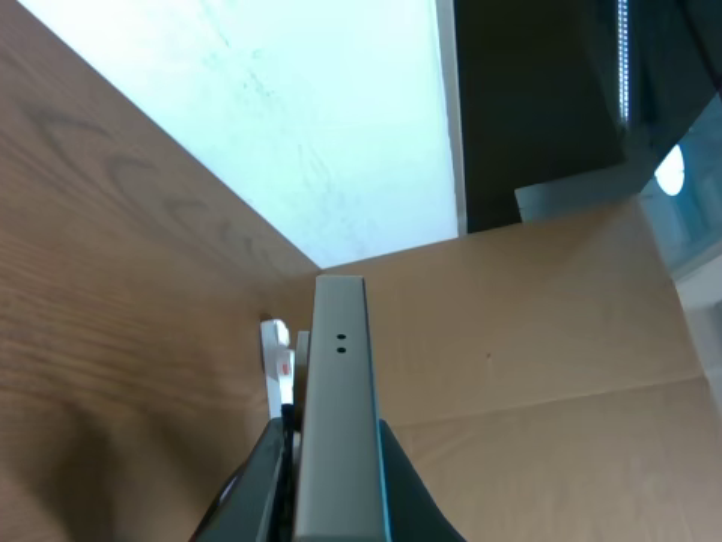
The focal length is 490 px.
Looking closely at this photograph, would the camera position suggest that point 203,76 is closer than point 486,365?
Yes

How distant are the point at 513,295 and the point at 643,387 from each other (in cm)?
31.0

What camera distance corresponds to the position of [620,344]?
1.03 metres

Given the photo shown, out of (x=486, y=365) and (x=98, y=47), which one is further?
(x=486, y=365)

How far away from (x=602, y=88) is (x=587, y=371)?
0.56m

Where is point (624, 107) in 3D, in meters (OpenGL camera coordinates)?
(0.462, 0.286, -0.868)

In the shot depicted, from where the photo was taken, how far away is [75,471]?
0.37m

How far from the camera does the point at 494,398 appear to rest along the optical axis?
1.06m

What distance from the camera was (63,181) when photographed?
42.5 centimetres

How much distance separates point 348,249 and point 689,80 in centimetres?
72.4

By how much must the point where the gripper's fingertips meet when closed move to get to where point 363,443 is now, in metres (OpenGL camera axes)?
(0.005, 0.005, 0.012)

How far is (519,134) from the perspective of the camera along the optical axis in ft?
2.86

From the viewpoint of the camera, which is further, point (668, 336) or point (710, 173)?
point (710, 173)

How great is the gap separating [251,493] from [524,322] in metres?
1.10

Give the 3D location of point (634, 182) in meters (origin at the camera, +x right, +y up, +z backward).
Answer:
(0.626, 0.202, -1.139)

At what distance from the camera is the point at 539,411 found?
1.03 metres

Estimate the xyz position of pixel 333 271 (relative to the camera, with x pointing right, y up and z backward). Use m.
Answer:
(-0.073, -0.002, -1.257)

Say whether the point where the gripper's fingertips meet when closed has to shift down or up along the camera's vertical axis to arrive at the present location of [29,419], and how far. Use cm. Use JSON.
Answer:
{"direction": "down", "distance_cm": 7.3}

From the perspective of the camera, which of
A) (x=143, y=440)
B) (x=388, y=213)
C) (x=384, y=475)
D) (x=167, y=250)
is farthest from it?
(x=388, y=213)

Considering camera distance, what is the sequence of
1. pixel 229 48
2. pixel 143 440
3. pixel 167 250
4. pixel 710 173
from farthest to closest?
pixel 710 173 → pixel 167 250 → pixel 229 48 → pixel 143 440

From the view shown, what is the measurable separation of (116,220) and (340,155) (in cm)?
37.6

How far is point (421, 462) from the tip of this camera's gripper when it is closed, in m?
1.05

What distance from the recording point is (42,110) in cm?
41.9

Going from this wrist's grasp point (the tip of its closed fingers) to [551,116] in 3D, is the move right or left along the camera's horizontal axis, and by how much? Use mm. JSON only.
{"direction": "right", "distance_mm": 327}

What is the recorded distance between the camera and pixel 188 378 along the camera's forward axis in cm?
55.9

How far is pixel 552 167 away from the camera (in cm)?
101.2

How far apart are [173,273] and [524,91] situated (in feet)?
1.91
